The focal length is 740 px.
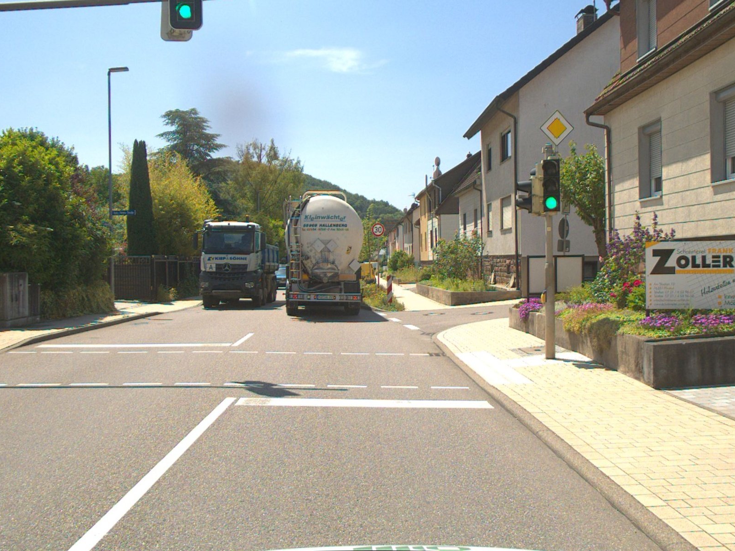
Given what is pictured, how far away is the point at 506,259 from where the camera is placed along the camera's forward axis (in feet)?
102

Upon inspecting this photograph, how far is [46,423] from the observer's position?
762 centimetres

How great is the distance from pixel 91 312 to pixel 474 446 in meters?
19.8

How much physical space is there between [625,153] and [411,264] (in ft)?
178

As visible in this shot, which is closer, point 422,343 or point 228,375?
point 228,375

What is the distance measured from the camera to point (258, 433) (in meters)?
7.04

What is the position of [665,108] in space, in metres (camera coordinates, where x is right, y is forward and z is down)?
(5.98, 14.83, -3.19)

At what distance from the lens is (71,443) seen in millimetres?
6550

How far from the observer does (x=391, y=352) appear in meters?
14.2

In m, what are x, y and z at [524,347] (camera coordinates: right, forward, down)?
(2.92, 13.75, 1.28)

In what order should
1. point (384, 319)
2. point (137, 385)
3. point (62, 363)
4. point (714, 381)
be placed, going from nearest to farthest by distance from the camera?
point (714, 381)
point (137, 385)
point (62, 363)
point (384, 319)

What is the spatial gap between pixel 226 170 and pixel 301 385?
2468 inches

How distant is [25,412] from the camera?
816 cm

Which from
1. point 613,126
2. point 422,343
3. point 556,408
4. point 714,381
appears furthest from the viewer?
point 613,126

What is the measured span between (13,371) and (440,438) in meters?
7.63

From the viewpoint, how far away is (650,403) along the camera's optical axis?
27.0ft

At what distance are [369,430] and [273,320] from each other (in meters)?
15.7

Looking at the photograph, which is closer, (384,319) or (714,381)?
(714,381)

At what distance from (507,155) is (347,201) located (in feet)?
34.2

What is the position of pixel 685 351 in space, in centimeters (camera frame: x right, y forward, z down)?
(402, 938, 92)

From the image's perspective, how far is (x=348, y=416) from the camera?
792cm

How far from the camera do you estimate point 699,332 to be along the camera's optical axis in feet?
31.8

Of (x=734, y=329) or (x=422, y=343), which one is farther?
(x=422, y=343)
